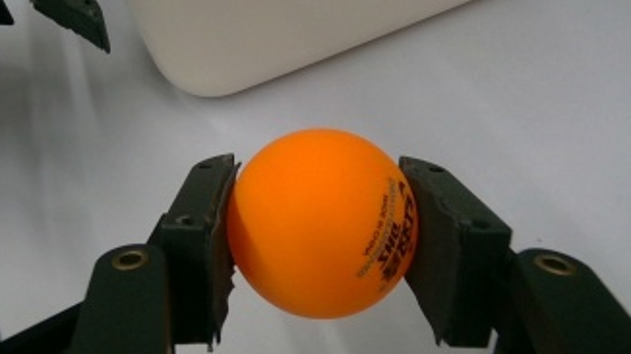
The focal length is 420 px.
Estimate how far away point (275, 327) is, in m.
0.16
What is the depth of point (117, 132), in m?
0.23
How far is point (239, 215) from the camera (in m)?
0.07
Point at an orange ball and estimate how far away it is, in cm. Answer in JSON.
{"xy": [322, 219], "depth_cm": 6.5}
